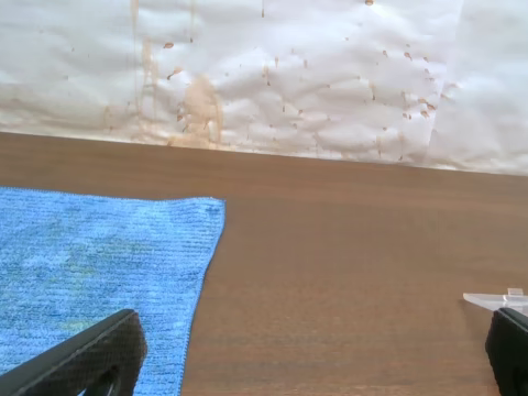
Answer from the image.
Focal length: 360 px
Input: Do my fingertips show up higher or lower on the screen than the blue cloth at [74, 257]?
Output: lower
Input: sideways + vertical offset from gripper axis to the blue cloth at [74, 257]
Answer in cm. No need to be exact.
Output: left by 24 cm, then down by 13 cm
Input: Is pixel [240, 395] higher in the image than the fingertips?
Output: no
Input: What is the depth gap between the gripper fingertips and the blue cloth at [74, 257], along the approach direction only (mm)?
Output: 194 mm
